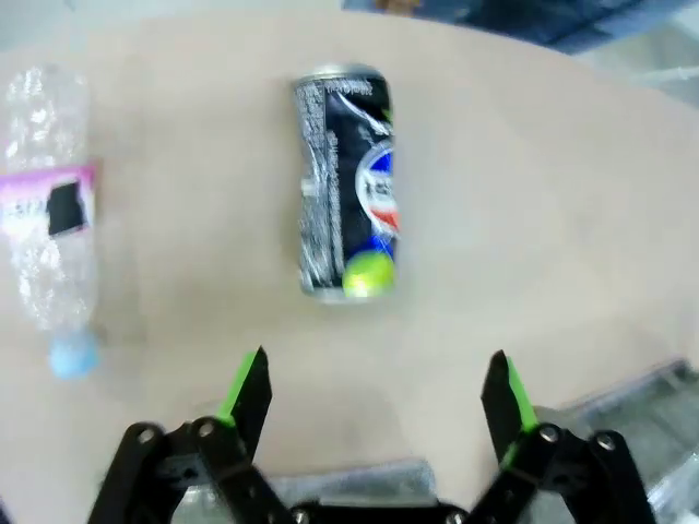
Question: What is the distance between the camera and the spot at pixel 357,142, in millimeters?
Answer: Approximately 182 millimeters

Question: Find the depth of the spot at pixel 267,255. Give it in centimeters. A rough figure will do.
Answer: Approximately 23 centimeters

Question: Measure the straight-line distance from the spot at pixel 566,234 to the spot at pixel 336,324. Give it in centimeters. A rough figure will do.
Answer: Approximately 18 centimeters

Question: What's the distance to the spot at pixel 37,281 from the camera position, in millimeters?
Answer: Approximately 165 millimeters

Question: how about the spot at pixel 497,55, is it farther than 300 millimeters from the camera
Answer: No

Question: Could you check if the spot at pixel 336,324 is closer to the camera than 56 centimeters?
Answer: Yes

